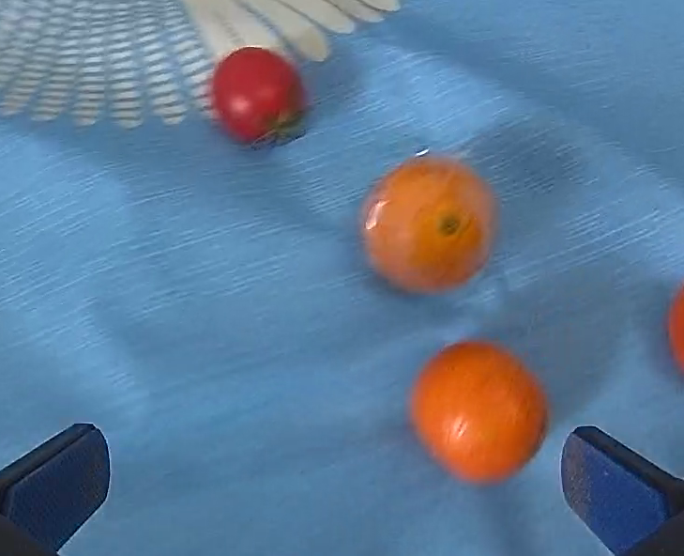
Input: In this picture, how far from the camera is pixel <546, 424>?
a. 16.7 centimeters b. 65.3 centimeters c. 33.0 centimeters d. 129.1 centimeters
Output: a
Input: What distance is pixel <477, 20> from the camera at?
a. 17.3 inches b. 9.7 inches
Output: b
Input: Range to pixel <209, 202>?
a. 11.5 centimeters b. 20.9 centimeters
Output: b
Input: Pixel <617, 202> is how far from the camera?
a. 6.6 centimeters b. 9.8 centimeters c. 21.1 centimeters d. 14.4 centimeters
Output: c
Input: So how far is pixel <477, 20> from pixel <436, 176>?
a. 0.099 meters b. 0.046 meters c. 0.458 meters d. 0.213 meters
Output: a
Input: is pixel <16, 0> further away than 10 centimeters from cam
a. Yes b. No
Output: a
